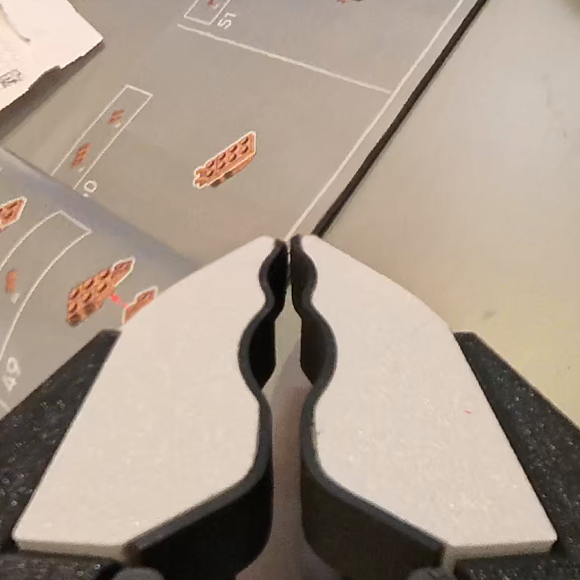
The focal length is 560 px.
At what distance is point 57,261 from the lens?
0.548ft

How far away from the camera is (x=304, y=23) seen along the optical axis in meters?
0.22

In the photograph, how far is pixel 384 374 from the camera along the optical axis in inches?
3.39

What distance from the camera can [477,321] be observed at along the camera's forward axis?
15.3 cm

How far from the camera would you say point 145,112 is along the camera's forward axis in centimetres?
23.1
